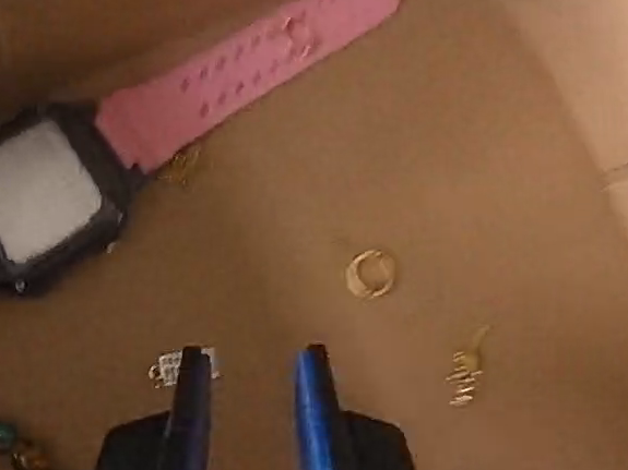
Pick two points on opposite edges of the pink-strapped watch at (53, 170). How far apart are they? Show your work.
Physical span ≈ 4.1 cm
Endpoints: (20, 115), (100, 249)
Span in the image = √((100 − 20)² + (249 − 115)²) = 156 px
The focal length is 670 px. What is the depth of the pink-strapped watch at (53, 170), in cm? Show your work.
Distance = focal length × physical span ÷ span in the image = 670 × 4.1 ÷ 156 = 17.6 cm
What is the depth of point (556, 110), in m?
0.23
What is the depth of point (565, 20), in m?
0.21
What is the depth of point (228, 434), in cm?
17.6
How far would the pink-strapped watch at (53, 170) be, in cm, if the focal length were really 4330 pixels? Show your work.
Distance = focal length × physical span ÷ span in the image = 4330 × 4.1 ÷ 156 = 113.8 cm
